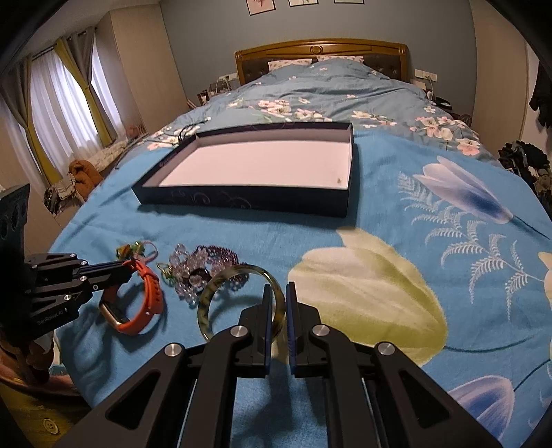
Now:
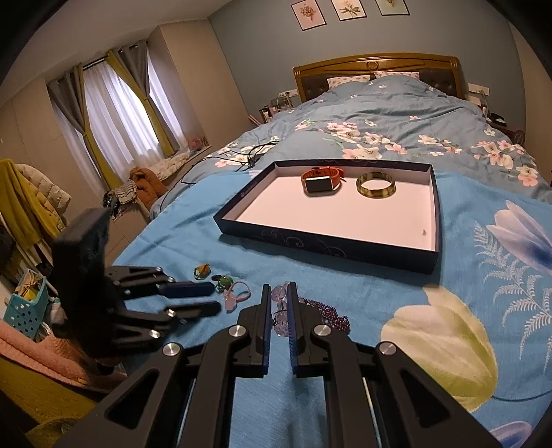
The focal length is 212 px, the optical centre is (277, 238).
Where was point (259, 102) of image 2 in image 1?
[198, 87]
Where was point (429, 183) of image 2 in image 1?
[349, 141]
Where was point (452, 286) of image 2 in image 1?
[372, 228]
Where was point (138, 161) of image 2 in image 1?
[77, 154]
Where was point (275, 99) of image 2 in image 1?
[214, 83]
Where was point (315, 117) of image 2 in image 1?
[248, 96]
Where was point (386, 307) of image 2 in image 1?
[293, 251]
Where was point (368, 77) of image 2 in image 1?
[310, 60]
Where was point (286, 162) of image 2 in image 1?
[206, 132]
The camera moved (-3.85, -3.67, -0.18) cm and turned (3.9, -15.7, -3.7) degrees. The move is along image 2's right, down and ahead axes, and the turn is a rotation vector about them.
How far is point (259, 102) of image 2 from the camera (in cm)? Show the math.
Same point in image 1: (198, 87)
Lens distortion: too large to triangulate
Depth: about 245.9 cm
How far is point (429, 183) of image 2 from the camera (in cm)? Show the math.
Same point in image 1: (349, 141)
Lens distortion: too large to triangulate
Depth: about 25.7 cm
